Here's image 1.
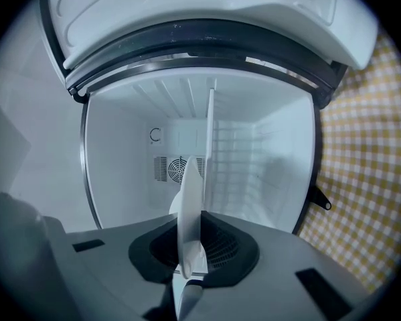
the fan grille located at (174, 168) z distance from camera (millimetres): 330
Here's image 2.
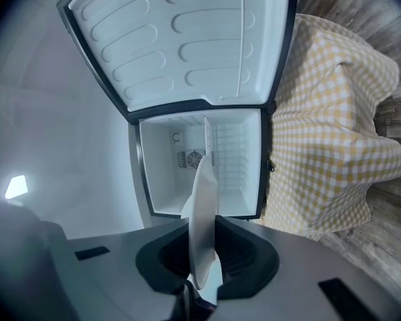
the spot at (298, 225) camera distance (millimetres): 175
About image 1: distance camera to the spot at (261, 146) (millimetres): 277
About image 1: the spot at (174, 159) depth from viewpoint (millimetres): 331
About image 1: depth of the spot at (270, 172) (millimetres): 232
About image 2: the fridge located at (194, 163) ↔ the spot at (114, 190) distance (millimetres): 1827
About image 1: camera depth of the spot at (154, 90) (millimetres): 145
